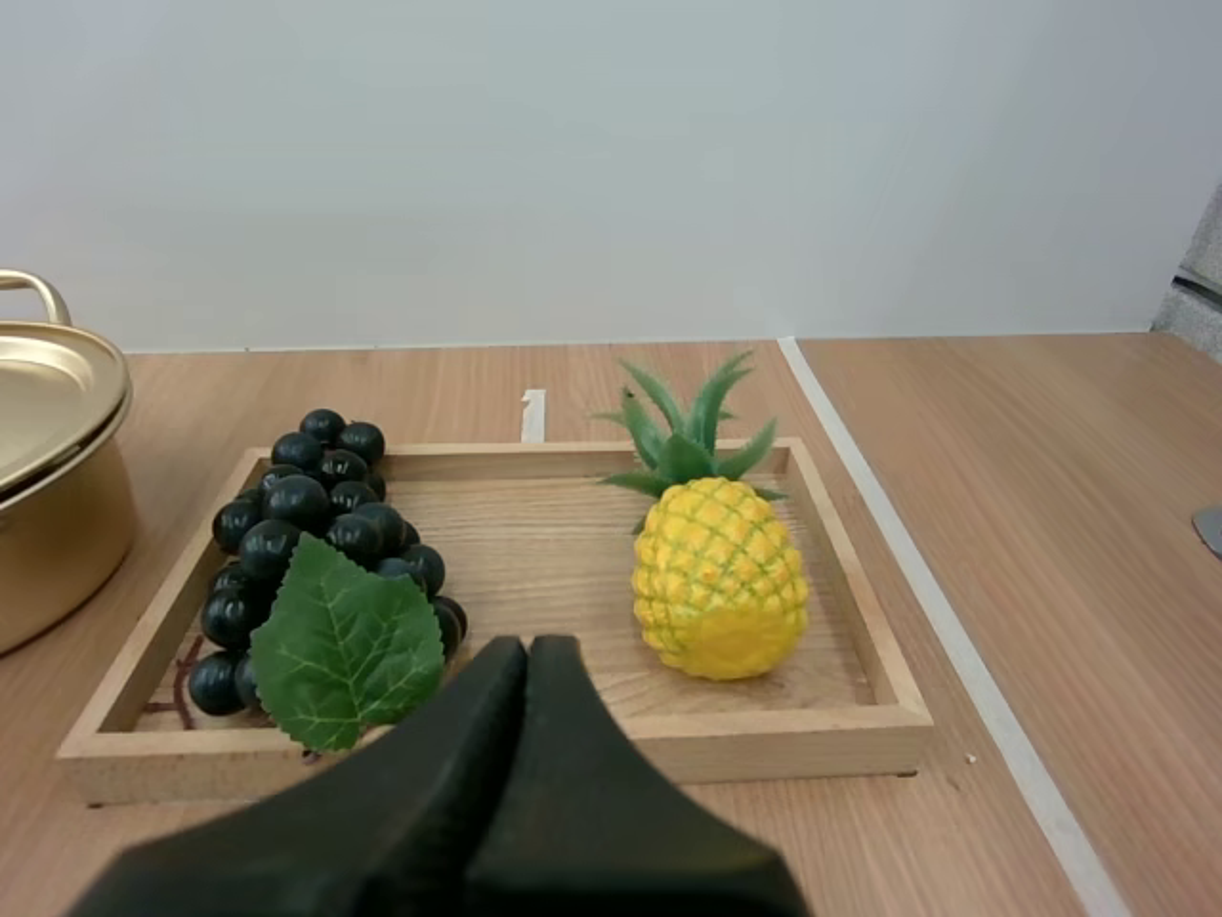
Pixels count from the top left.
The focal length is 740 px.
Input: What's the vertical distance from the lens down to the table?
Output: roughly 21.9 cm
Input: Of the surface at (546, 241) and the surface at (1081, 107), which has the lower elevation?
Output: the surface at (546, 241)
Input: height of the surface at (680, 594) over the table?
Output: roughly 5.3 cm
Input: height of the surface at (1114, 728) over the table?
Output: roughly 0.0 cm
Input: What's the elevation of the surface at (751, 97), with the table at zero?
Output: roughly 14.6 cm
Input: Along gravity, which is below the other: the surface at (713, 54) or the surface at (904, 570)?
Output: the surface at (904, 570)
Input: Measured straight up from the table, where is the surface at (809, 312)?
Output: roughly 1.8 cm
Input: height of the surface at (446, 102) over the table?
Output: roughly 14.4 cm
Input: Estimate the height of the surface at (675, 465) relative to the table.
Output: roughly 5.4 cm
